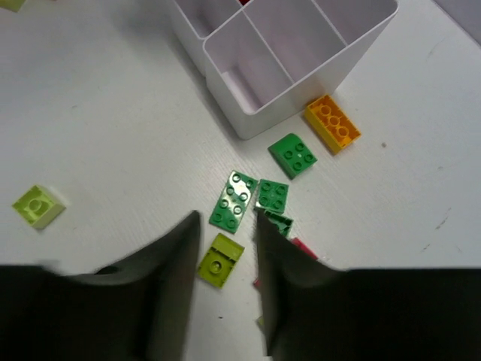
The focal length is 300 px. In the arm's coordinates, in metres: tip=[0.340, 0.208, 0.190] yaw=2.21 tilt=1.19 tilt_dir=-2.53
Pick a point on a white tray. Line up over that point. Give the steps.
White tray: at (269, 56)
Spot straight below the gripper: (222, 246)
Offset right in the image ≈ 0.038 m
Offset up in the image ≈ 0.172 m
Image right, in the arm's axes = (cos(yaw), sin(yaw)) = (cos(2.21), sin(2.21)) = (-0.597, 0.803)
Image up, in the arm's axes = (-sin(yaw), cos(yaw)) = (-0.803, -0.597)
Move = offset right * image right + offset up * image up = 0.038 * (-0.597, 0.803) + 0.172 * (-0.803, -0.597) = (-0.161, -0.072) m
Goal = tip + move = (0.340, 0.208) + (-0.161, -0.072) = (0.179, 0.136) m
Length of the move = sqrt((-0.161)^2 + (-0.072)^2) = 0.176 m
Lined up before the move (within 0.02 m)? 0.176 >= 0.02, so no
